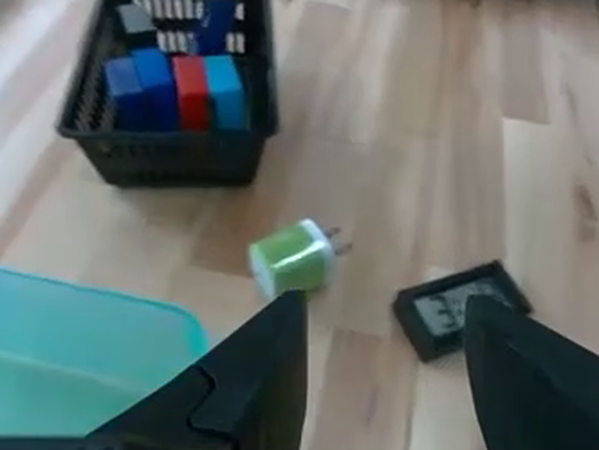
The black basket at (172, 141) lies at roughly 12.2in from the camera.
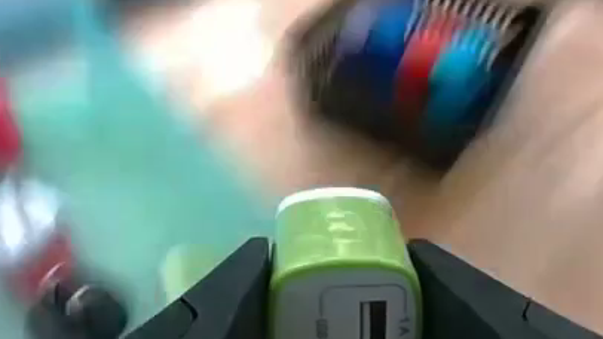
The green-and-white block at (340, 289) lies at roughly 3.3in from the camera.
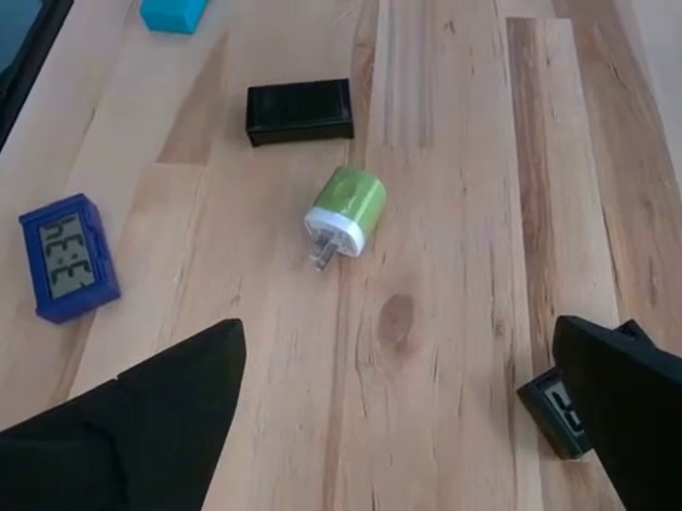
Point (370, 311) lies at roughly 9.1in from the camera.
